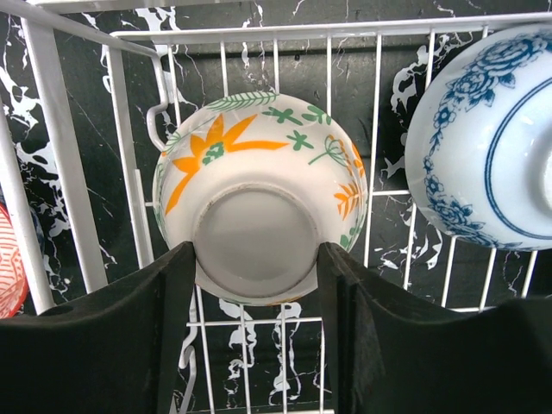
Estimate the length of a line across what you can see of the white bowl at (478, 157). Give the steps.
Real span ≈ 9.9 cm
Opposite edges: (478, 42), (478, 243)
Span in the image = 243 - 42 = 201 px
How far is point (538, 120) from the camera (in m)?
0.136
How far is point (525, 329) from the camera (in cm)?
3.5
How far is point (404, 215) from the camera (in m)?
0.248
